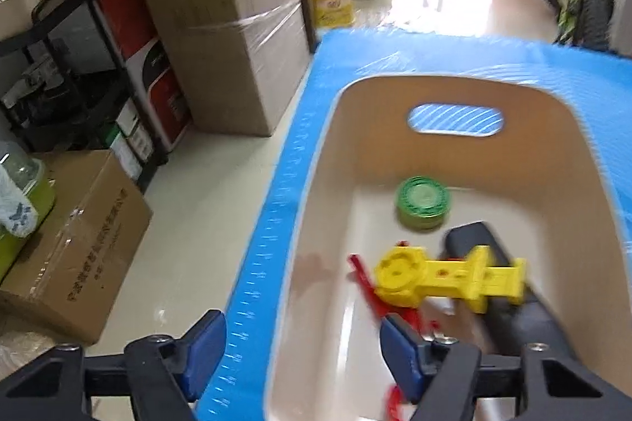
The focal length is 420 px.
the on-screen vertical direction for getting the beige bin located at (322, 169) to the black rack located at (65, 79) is up
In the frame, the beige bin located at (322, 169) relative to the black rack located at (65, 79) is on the right.
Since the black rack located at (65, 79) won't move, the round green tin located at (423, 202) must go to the left in the image to meet it.
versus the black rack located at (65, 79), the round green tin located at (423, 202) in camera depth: closer
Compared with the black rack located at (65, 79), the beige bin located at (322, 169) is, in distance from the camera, closer.
